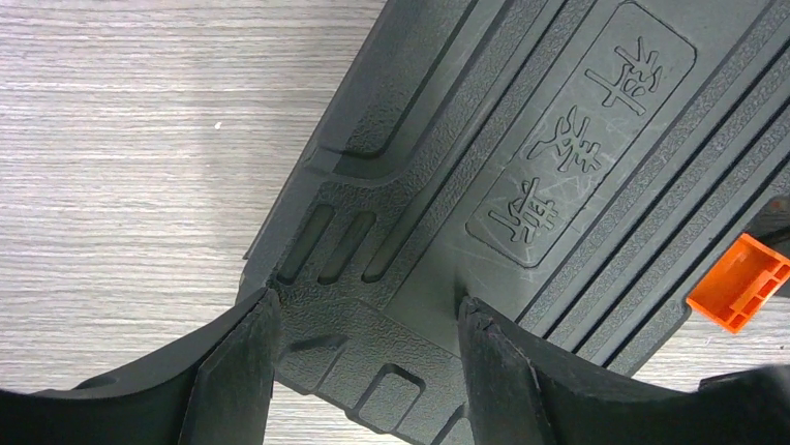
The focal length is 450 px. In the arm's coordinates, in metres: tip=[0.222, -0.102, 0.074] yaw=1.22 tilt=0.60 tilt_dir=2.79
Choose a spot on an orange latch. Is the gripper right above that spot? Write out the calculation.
Orange latch: pixel (751, 269)
Going straight down, the gripper lands at: (368, 304)
Offset right in the image ≈ 0.157 m
Offset up in the image ≈ 0.001 m
Image right, in the arm's axes = (cos(yaw), sin(yaw)) = (cos(1.22), sin(1.22)) = (0.344, 0.939)
Image up, in the arm's axes = (-sin(yaw), cos(yaw)) = (-0.939, 0.344)
Move = offset right * image right + offset up * image up = 0.157 * (0.344, 0.939) + 0.001 * (-0.939, 0.344) = (0.053, 0.148) m
Goal = tip + move = (0.222, -0.102) + (0.053, 0.148) = (0.275, 0.046) m
Distance to move = sqrt(0.053^2 + 0.148^2) = 0.157 m
Lined up (within 0.02 m)? 0.157 >= 0.02, so no
